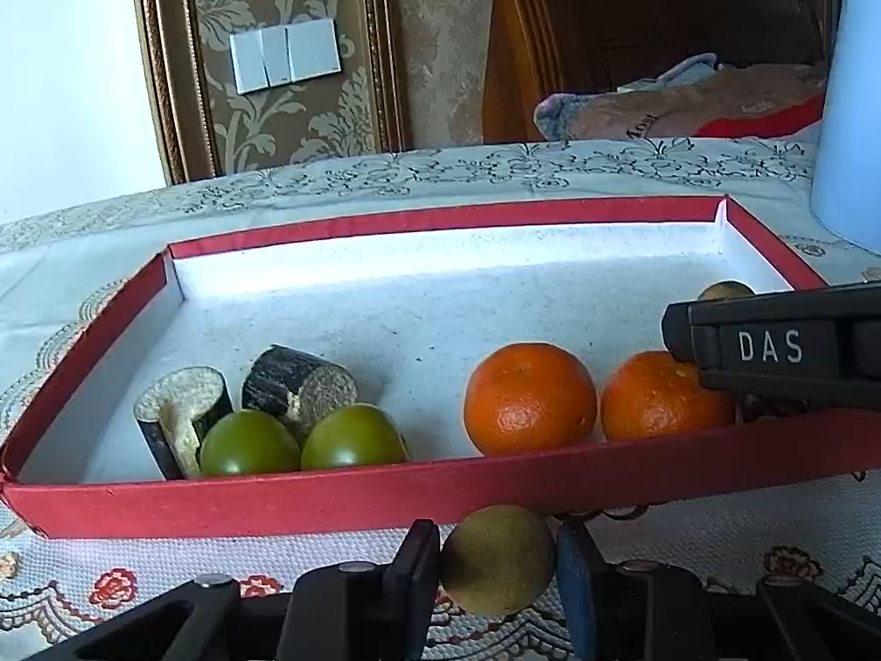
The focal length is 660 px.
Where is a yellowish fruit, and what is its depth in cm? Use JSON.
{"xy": [496, 556], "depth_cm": 13.6}
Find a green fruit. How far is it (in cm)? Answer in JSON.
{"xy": [248, 442], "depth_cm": 19.0}
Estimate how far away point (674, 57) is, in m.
1.437
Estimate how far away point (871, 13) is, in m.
0.315
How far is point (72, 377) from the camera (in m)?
0.238
